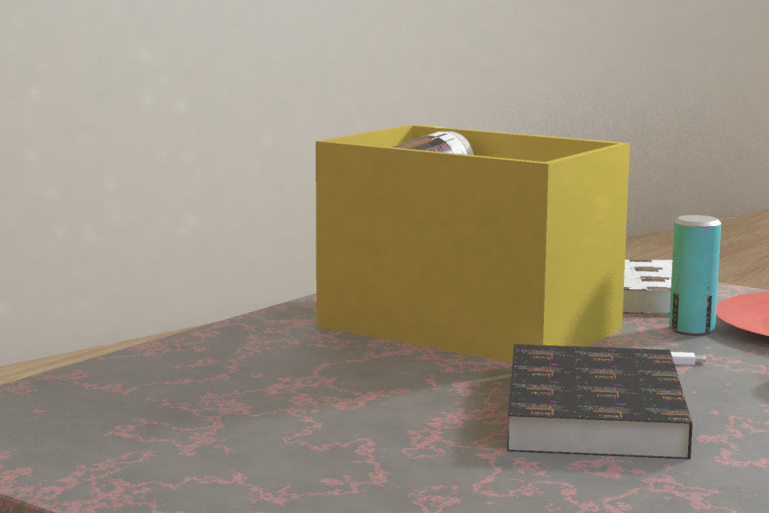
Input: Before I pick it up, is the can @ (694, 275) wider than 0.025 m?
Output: Yes
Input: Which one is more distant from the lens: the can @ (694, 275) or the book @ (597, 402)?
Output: That would be the can.
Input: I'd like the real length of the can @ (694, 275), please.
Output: Probably 0.14 m.
